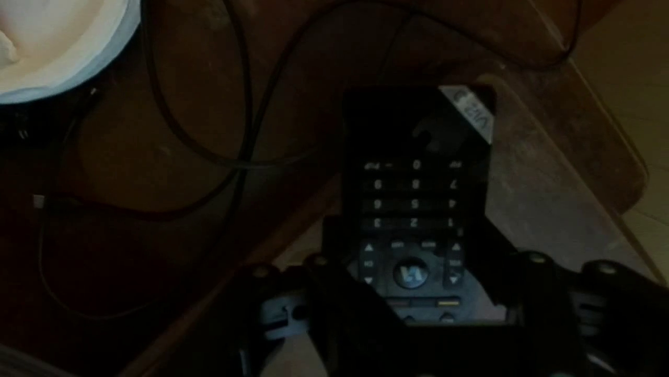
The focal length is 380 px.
Which one is more in the foreground, pixel (436,303) or the dark wooden counter seen at (586,189)? In the comparison between pixel (436,303) and the dark wooden counter seen at (586,189), the closer to the camera is pixel (436,303).
Is pixel (286,291) farther from the camera than pixel (614,242)? no
Pixel (436,303) and the dark wooden counter seen at (586,189): distance (cm)? Round it. A string stretched from pixel (436,303) to the dark wooden counter seen at (586,189) would measure 14 cm.
